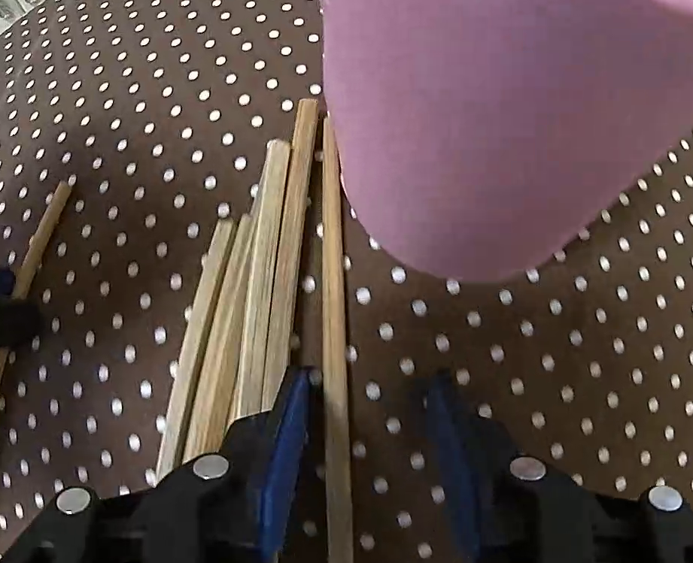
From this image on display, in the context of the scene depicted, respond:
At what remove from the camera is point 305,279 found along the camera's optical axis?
137 mm

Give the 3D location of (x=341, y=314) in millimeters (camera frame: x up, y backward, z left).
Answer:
(-9, -131, 1)

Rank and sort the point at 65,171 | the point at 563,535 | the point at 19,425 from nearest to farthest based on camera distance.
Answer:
1. the point at 563,535
2. the point at 19,425
3. the point at 65,171

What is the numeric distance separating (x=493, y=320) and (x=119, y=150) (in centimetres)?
14.4

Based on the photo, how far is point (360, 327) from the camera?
0.432 ft

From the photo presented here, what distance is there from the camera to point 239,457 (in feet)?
0.276

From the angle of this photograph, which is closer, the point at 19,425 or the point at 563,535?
the point at 563,535

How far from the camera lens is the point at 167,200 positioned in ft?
0.481

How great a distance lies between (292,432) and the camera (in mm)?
96

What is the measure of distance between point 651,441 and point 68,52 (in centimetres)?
28.4

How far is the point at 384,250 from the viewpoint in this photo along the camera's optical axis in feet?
0.447

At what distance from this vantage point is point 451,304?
133 millimetres

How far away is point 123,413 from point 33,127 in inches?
5.10

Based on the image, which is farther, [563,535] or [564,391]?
[564,391]

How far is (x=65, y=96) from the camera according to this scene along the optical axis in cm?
16.3

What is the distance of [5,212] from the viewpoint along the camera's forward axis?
0.148 meters

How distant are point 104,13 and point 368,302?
0.626ft

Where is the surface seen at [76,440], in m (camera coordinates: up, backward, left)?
(-0.052, -0.125, 0.087)

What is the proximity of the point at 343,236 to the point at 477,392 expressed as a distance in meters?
0.061

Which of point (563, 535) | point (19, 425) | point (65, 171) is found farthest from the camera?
point (65, 171)

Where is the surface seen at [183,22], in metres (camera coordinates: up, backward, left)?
(0.113, -0.172, 0.073)

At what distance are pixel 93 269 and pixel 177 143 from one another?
2.08 inches

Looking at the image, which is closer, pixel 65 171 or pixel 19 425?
pixel 19 425
